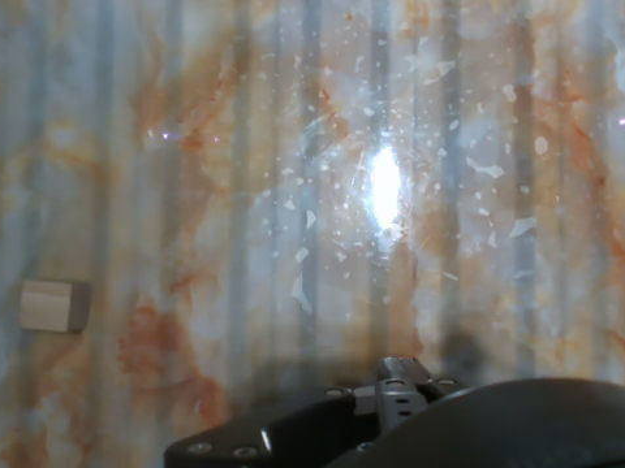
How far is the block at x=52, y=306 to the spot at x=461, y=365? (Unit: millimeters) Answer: 252 millimeters.
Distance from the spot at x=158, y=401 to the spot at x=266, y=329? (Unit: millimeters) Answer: 83 millimeters.
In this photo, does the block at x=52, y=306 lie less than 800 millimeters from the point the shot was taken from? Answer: Yes.
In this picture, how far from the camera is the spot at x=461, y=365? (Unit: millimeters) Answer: 370 millimeters.
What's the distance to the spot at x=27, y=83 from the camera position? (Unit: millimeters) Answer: 388 millimeters.
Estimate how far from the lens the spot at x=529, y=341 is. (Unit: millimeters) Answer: 370 millimeters.
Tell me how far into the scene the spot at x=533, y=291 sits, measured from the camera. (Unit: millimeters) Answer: 372 millimeters.
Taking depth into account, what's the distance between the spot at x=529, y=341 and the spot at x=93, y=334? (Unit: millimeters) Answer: 277 millimeters.
